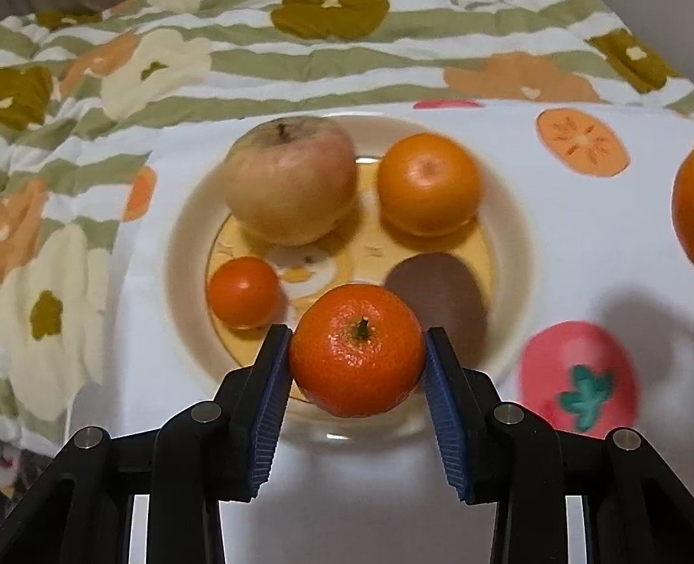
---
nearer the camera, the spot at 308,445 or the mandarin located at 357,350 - the mandarin located at 357,350
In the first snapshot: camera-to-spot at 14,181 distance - 55.9 centimeters
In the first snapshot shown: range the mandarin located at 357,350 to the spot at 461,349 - 7.5 centimeters
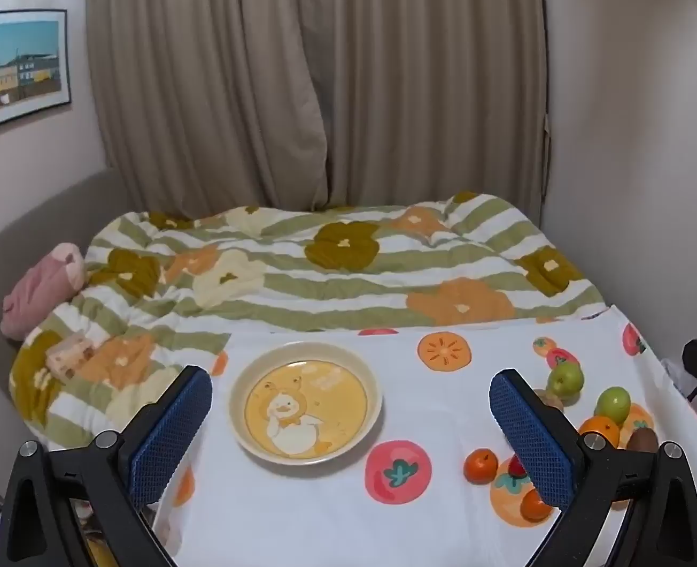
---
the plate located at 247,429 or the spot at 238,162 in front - the plate located at 247,429
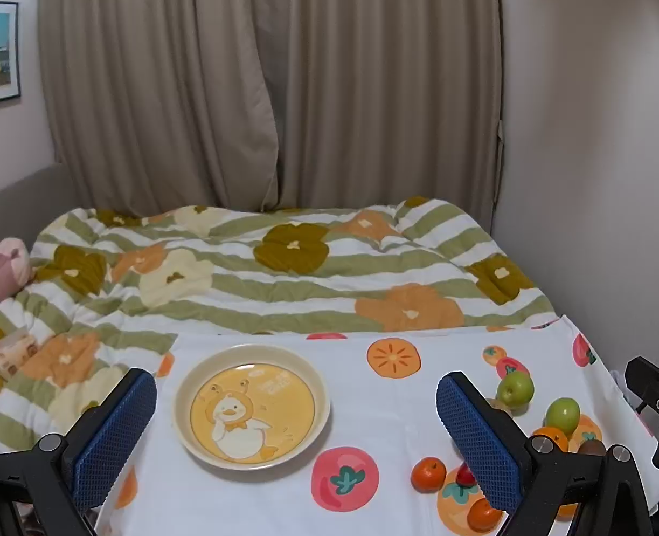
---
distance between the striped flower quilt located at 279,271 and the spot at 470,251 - 66.6 centimeters
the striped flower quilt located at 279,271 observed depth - 102.9 centimeters
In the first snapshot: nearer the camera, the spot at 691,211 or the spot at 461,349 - the spot at 691,211
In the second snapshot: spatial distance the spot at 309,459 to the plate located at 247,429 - 10.3 centimeters
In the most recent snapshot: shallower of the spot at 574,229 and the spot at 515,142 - the spot at 574,229
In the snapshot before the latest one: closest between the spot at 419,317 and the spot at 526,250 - the spot at 419,317
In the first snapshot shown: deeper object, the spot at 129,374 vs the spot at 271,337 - the spot at 129,374
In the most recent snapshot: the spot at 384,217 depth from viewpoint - 135.0 centimeters
